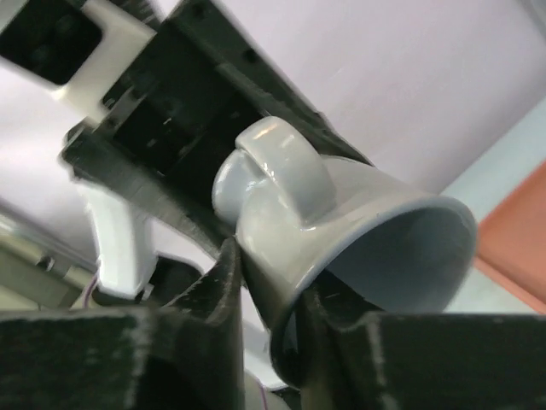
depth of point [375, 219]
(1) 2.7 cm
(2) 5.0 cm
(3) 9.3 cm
3

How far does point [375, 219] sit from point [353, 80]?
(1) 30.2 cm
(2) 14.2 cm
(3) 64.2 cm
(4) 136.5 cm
3

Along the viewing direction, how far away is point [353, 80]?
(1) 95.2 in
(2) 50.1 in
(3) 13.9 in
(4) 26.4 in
4

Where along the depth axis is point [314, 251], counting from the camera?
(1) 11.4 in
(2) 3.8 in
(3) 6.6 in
2

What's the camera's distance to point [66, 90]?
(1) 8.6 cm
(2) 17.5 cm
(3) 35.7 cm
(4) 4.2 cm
2

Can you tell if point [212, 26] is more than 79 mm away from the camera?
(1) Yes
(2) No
1

